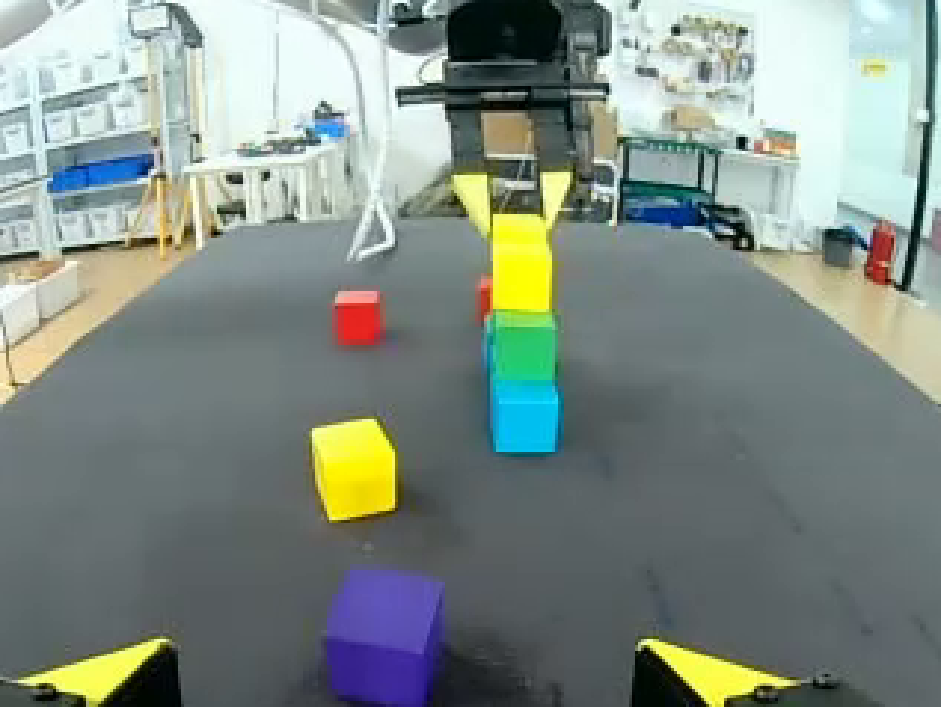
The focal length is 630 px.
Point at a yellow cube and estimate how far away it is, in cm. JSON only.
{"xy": [354, 458], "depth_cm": 25.4}
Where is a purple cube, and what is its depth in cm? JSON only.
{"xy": [387, 616], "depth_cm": 17.5}
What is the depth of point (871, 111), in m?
3.512
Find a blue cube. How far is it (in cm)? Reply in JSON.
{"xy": [523, 408], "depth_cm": 29.9}
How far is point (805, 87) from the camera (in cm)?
377.2
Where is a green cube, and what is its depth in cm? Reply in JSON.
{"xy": [523, 334], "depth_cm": 30.0}
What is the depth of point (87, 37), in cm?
345.5
